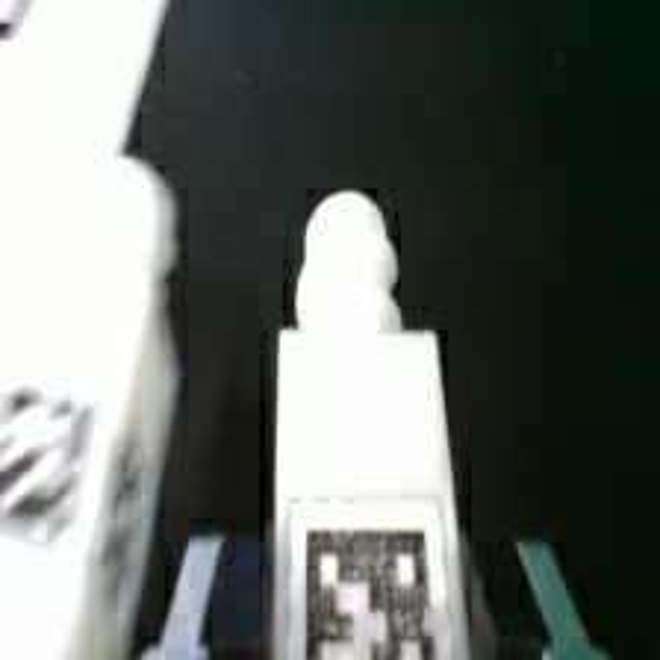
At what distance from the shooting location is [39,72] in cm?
15.7
